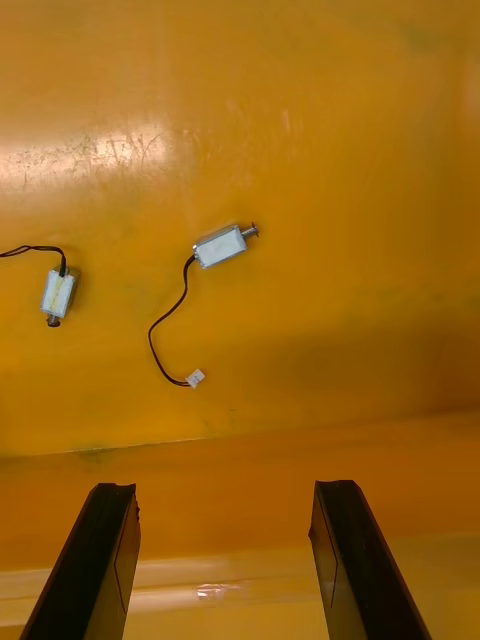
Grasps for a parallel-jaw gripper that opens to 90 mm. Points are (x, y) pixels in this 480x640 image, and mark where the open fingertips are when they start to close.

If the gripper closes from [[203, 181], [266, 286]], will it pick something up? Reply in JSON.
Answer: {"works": true}

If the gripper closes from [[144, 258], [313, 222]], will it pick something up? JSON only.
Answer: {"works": true}

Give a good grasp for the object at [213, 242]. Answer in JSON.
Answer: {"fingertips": [[209, 205], [244, 275]]}

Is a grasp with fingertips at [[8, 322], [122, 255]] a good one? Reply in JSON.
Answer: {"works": true}

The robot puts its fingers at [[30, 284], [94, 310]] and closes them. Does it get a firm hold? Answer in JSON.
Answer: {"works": true}

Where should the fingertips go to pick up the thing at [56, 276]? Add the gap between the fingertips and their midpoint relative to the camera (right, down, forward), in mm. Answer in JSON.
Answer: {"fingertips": [[28, 277], [101, 300]], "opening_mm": 34, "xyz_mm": [-76, -10, 180]}

